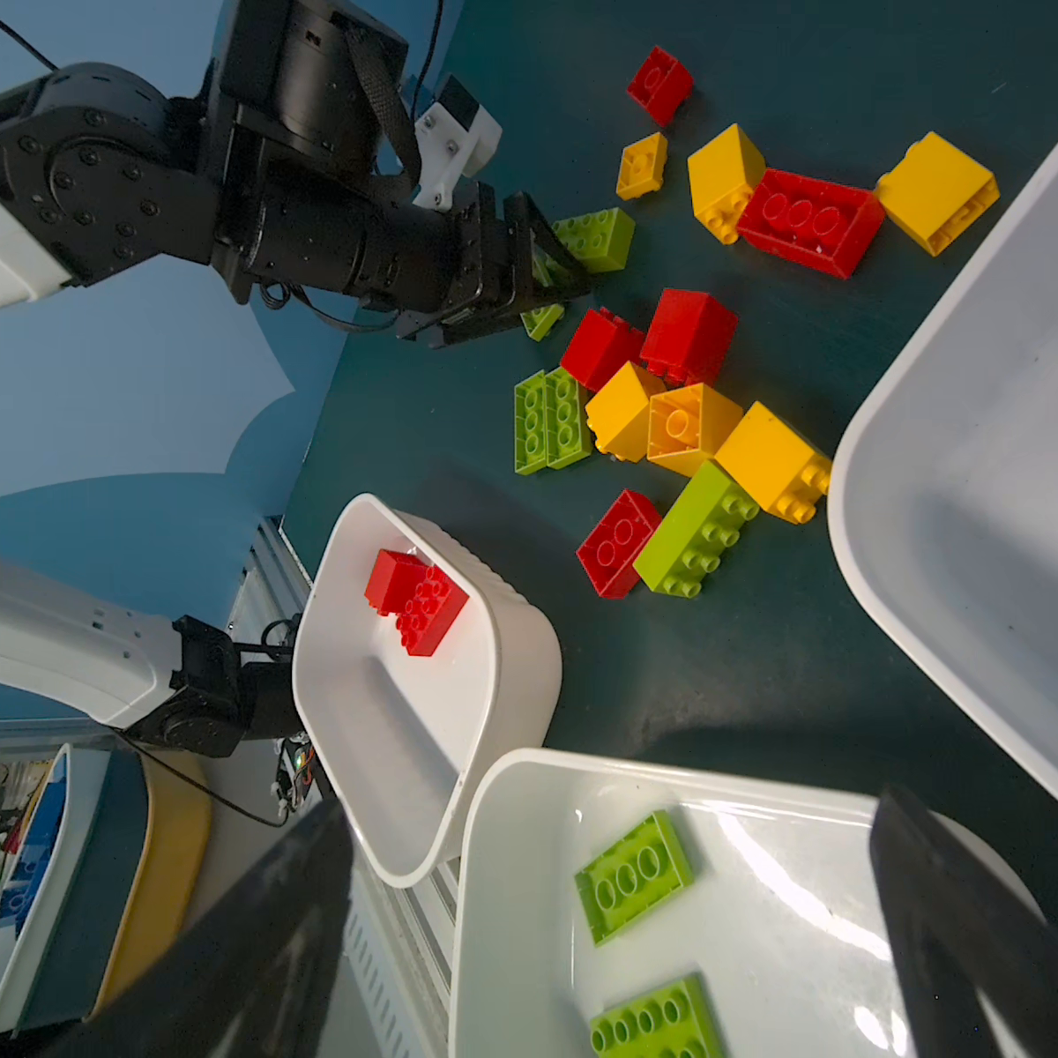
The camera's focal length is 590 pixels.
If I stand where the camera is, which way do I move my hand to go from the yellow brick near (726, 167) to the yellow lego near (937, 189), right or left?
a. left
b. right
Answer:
b
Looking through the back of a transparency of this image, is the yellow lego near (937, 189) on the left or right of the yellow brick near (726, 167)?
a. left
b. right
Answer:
a
